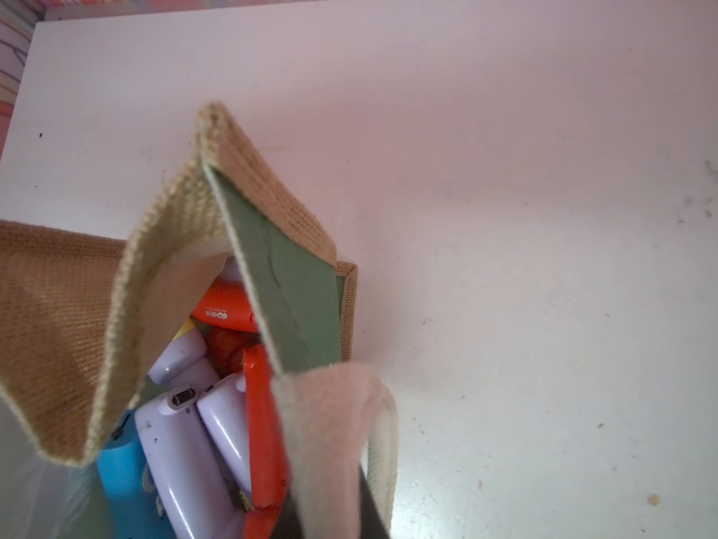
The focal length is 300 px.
- Say the depth of the white handle near column 328, row 419. Roughly is fine. Say it as you would aloud.
- sixty-five millimetres
- Could you tell me how far apart the point at column 8, row 240 and the white handle near column 328, row 419 really are? Roughly is fine. Say it as you would aloud.
- one hundred twelve millimetres
- Which lies at the greater depth: the point at column 640, row 153 or the point at column 8, row 240?
- the point at column 640, row 153
- Give me the range from the camera to the point at column 406, row 300. Roughly is fine. Say it as you would aloud.
- two hundred eighty millimetres
- What depth would a depth sensor at the camera report for the point at column 647, row 367? Roughly is fine. Say it as you would aloud.
- two hundred forty-eight millimetres
